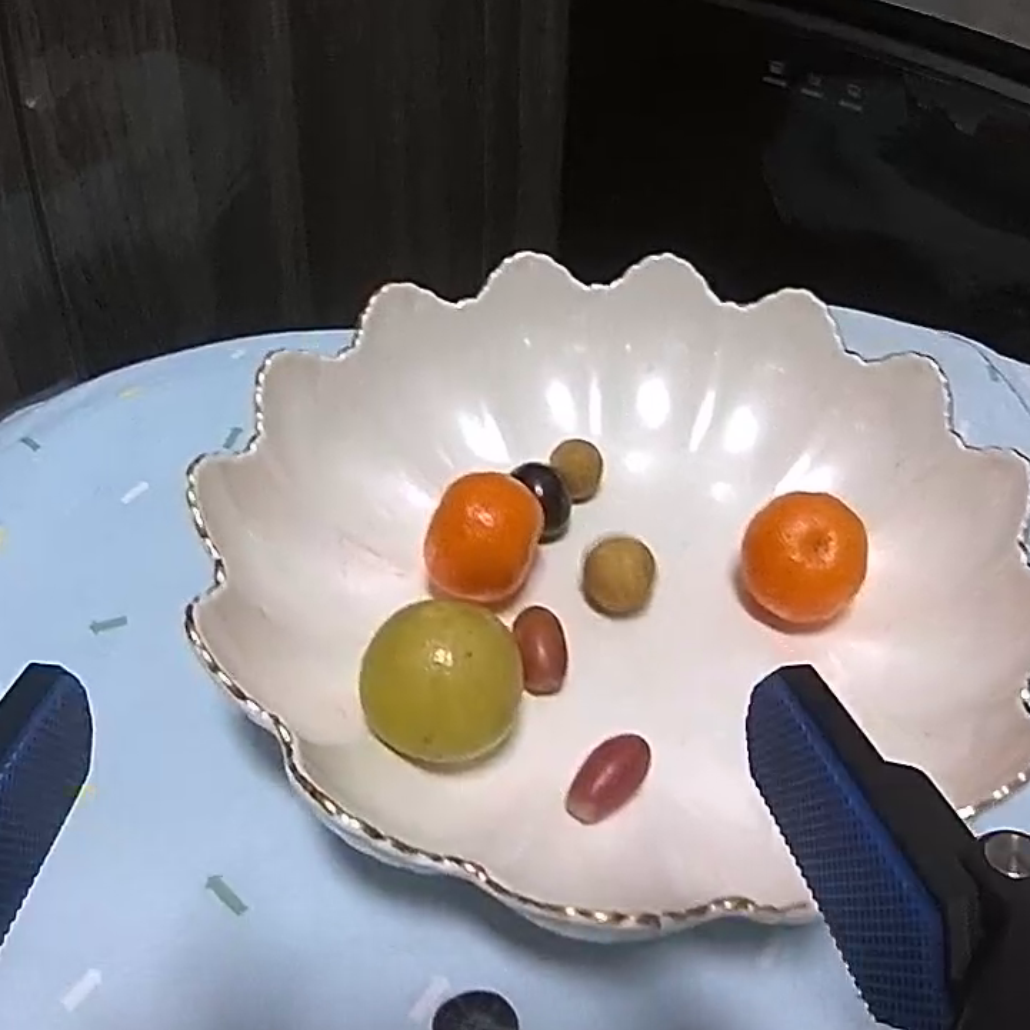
Question: How far is the scalloped bowl at (710, 405) from me, looking through this camera?
A: 0.566 meters
B: 0.354 meters
Answer: B

Question: Would the speckled yellow fruit at (440, 682) go between two walls 0.1 meters apart?
A: No
B: Yes
Answer: B

Question: For the log: distance between the speckled yellow fruit at (440, 682) and the scalloped bowl at (710, 405)?
A: 0.186 meters
B: 0.091 meters
Answer: A

